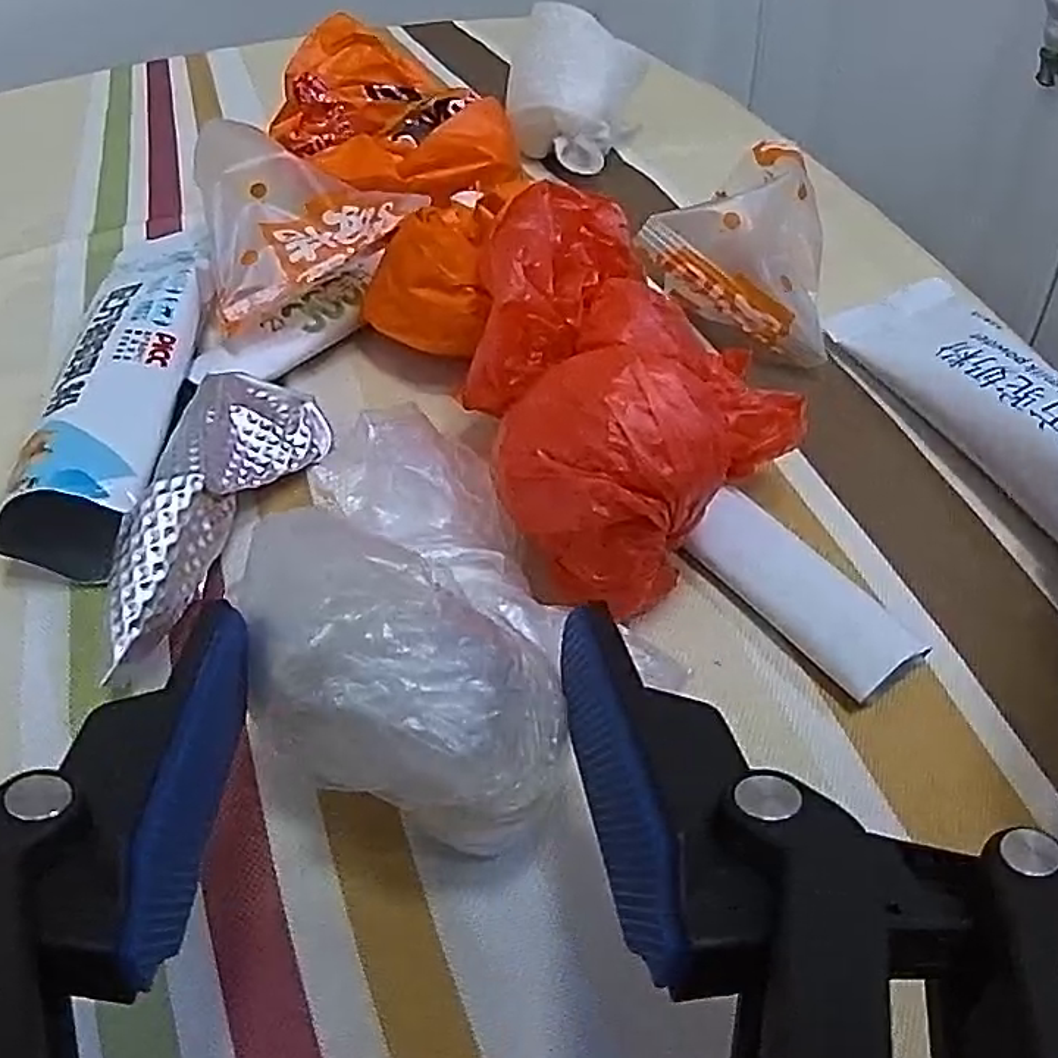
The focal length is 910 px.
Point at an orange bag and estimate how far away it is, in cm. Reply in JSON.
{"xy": [614, 451], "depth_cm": 14.1}
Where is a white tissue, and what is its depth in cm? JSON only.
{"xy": [573, 80], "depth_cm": 29.8}
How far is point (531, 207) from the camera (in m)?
0.18
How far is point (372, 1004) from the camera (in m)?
0.11
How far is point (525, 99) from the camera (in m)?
0.30
